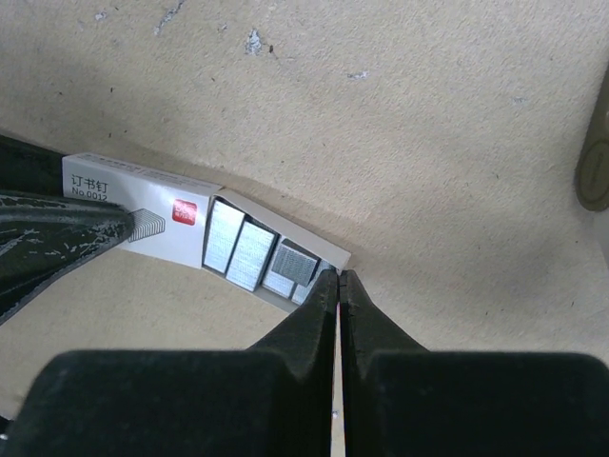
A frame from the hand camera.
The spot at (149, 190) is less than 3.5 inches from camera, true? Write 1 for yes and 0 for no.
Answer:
0
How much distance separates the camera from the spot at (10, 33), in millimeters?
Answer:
155
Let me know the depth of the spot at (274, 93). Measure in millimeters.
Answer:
147
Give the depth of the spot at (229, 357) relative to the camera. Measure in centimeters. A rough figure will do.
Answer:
3
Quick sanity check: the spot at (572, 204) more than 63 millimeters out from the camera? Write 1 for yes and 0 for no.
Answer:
1
